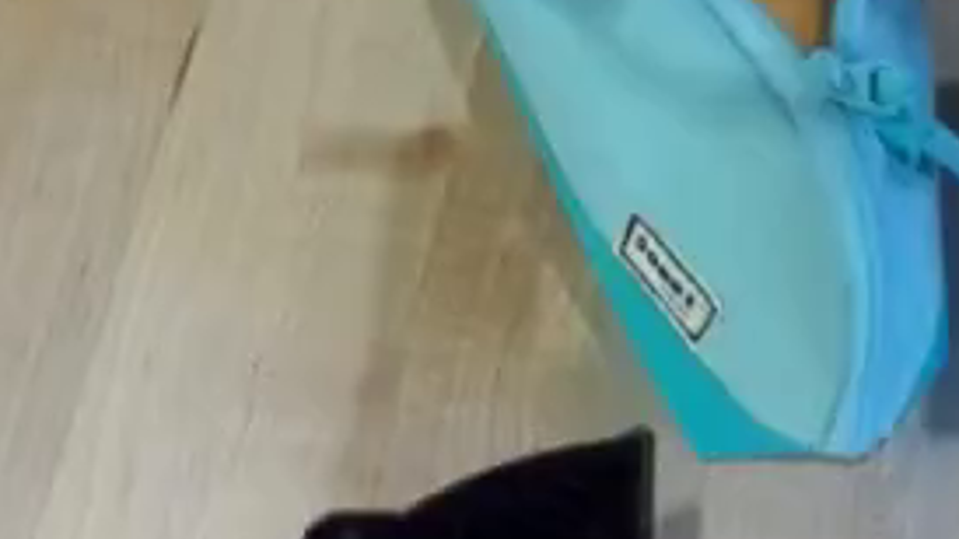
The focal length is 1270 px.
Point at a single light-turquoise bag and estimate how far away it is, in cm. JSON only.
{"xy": [687, 145], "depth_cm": 29.6}
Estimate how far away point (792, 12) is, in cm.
32.2
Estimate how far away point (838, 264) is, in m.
0.278
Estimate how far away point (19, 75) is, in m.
0.397
